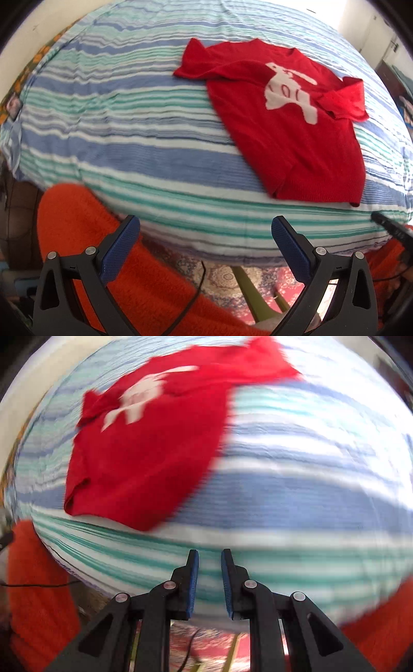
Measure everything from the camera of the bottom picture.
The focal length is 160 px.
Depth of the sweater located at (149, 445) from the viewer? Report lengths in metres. about 0.153 m
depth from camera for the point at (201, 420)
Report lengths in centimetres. about 15.3 cm
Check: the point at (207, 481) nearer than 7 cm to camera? nope
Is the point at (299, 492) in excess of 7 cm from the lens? yep
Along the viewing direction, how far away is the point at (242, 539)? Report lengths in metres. about 0.112 m
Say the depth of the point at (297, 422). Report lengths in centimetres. about 13.0 cm
